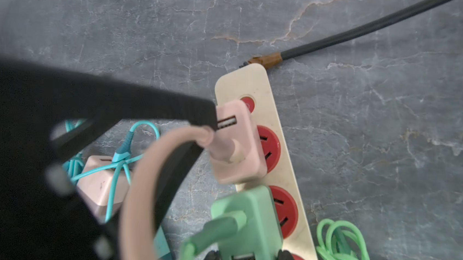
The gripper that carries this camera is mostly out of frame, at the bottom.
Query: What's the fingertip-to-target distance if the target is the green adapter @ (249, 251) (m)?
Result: Estimated at 0.012 m.
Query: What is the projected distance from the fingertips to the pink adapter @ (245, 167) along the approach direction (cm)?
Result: 1.8 cm in the pointing direction.
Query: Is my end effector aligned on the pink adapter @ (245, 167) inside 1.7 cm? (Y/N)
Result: N
